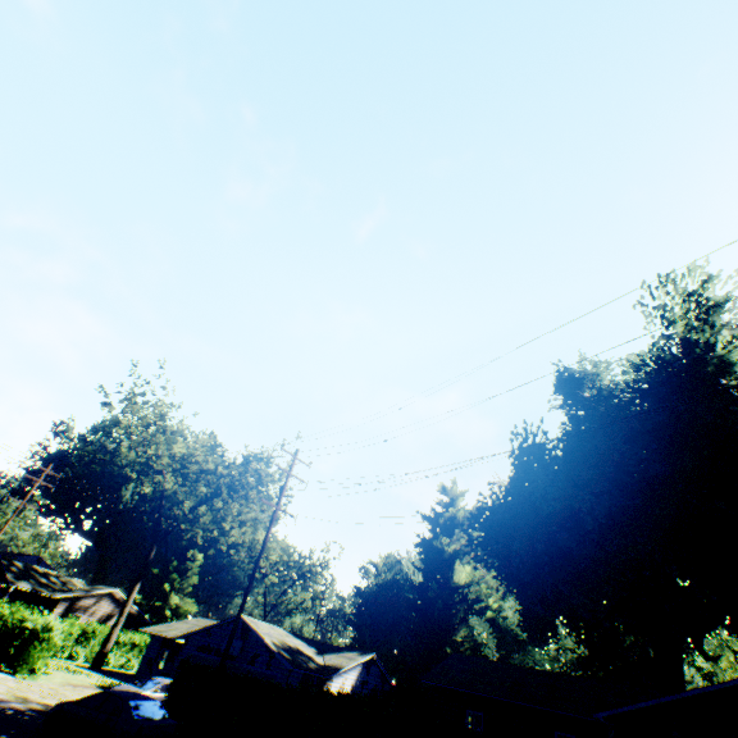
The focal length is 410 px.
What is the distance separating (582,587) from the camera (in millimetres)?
26226

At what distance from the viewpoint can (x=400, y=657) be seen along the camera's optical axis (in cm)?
3835

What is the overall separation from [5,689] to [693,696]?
102 ft

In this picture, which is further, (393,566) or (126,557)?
(126,557)

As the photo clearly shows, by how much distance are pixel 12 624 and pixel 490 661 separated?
31.7m

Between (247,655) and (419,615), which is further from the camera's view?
(419,615)

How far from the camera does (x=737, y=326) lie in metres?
25.4

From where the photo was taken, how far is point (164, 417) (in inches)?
1684

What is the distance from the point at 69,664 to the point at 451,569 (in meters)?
35.1

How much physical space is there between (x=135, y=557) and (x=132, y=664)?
34.4 meters

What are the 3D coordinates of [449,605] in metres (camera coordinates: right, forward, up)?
(8.18, 40.83, -23.87)

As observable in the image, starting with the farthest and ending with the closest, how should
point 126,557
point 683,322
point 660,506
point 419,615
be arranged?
point 126,557 > point 419,615 > point 683,322 > point 660,506

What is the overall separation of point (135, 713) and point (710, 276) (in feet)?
118

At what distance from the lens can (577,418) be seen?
31901 mm

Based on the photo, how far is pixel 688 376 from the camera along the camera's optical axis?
74.1 feet

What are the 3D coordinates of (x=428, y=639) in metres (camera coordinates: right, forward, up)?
(5.86, 39.18, -26.24)

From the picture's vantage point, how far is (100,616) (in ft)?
153

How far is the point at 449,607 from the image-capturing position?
134ft

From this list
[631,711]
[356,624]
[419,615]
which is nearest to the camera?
[631,711]

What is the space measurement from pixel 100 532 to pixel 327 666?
197 feet

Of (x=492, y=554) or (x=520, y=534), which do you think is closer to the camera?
(x=492, y=554)

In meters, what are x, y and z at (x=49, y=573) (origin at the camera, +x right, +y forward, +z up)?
(-35.68, 46.82, -22.96)

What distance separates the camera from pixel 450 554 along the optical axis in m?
43.1
